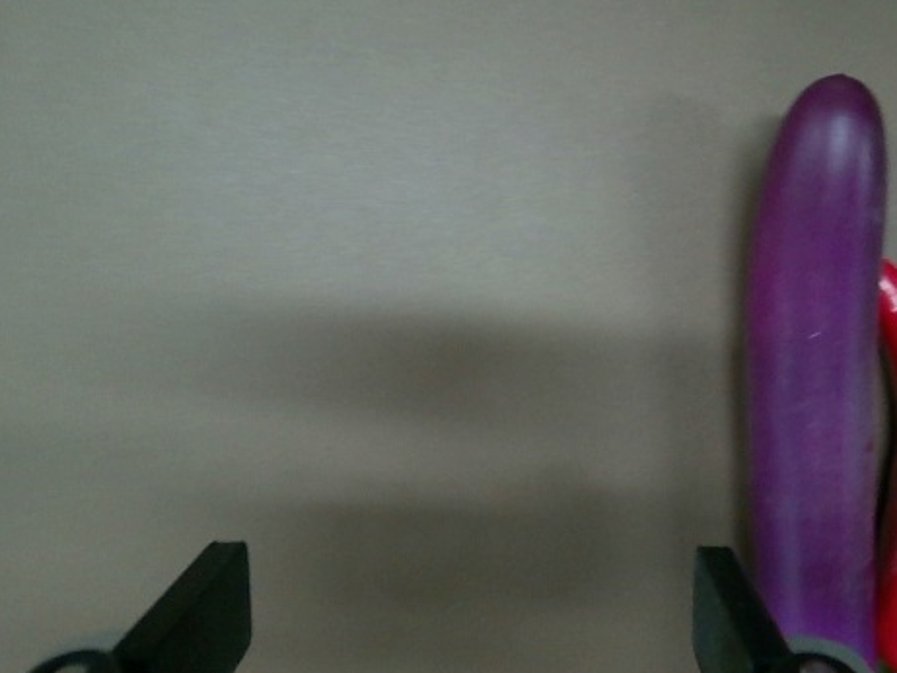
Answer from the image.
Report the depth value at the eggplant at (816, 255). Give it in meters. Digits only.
0.222
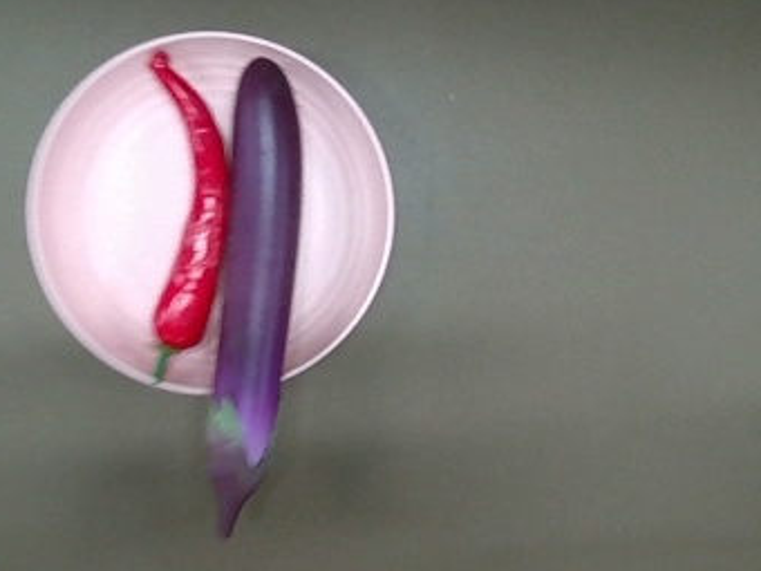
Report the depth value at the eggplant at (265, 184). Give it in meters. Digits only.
0.448
